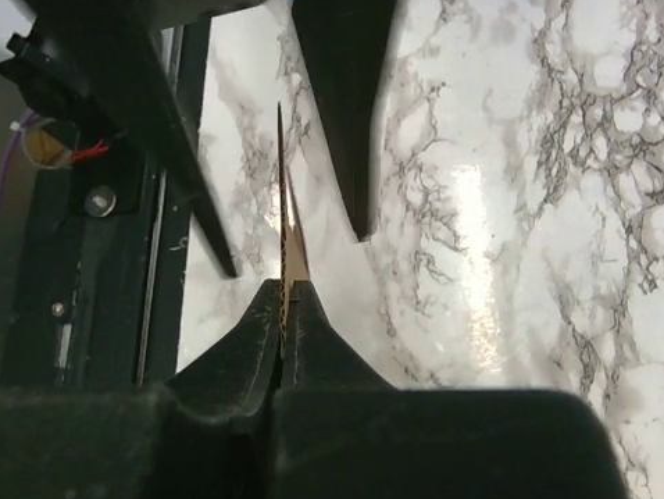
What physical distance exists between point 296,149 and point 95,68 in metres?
0.371

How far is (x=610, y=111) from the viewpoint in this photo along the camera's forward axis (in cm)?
43.2

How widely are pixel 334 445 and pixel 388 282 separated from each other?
1.302 ft

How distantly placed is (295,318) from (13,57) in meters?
0.362

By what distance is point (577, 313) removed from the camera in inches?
15.64

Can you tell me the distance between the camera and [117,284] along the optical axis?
46.7 cm

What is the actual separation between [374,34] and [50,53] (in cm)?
34.5

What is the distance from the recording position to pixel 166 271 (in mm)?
465

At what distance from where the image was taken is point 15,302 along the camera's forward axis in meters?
0.476

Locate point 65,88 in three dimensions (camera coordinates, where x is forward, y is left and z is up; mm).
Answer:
(403, 204, 123)

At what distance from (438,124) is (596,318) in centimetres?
19.2

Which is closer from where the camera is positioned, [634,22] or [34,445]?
[34,445]

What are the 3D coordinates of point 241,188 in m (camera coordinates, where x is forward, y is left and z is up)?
(0.471, 0.079, 0.053)

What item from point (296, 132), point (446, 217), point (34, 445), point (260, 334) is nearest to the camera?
point (34, 445)

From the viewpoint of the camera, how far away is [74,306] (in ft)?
1.529

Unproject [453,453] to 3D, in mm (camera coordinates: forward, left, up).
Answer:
(33, -7, -12)

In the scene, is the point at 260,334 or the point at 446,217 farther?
the point at 446,217

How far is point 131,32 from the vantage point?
10.2 centimetres

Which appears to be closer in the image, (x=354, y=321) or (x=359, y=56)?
(x=359, y=56)

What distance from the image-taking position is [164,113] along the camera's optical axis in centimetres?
11.7

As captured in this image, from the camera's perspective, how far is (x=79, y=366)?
0.452 m

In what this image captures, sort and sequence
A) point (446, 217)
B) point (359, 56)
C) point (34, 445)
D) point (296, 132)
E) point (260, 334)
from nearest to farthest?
1. point (34, 445)
2. point (260, 334)
3. point (359, 56)
4. point (446, 217)
5. point (296, 132)

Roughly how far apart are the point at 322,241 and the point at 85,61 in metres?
0.346
